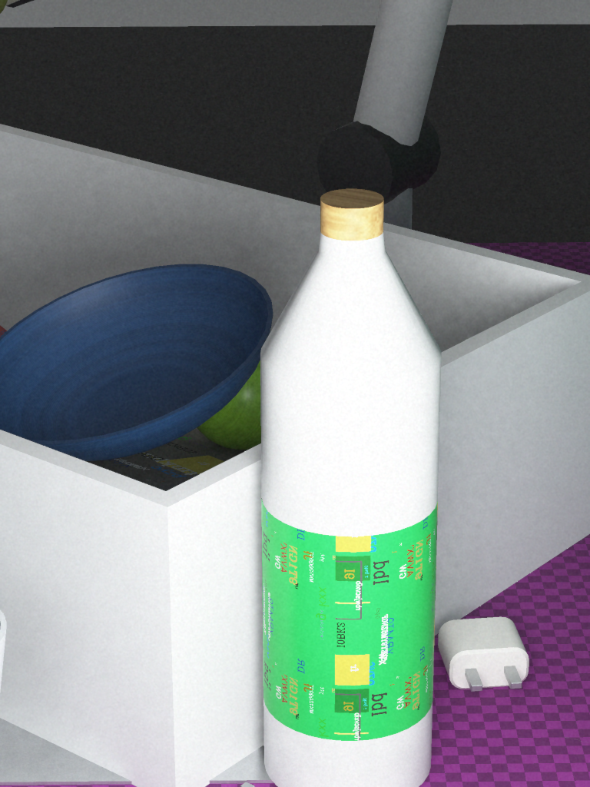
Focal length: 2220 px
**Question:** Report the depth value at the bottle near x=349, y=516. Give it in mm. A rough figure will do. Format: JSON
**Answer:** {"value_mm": 1064}

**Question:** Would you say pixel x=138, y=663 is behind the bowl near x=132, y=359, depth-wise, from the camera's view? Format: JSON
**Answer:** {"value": false}

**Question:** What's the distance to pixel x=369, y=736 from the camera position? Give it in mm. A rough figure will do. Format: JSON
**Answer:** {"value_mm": 1114}

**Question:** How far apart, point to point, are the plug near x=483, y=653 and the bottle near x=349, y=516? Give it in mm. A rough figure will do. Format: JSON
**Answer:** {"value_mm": 203}

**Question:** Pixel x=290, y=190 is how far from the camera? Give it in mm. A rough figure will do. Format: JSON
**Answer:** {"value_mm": 4495}

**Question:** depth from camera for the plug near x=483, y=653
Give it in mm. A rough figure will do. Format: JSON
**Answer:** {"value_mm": 1230}

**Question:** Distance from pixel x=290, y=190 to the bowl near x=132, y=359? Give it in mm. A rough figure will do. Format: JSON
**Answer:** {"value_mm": 3175}

